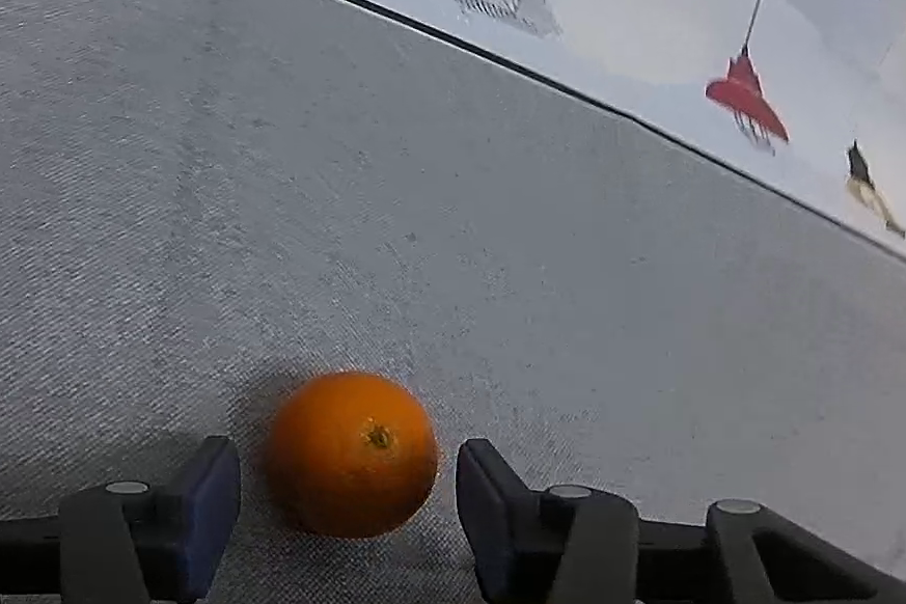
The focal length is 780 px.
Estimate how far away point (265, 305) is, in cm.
20.1
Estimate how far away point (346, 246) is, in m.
0.225
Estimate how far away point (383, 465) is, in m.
0.161
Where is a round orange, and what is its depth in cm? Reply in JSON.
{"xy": [350, 444], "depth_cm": 16.1}
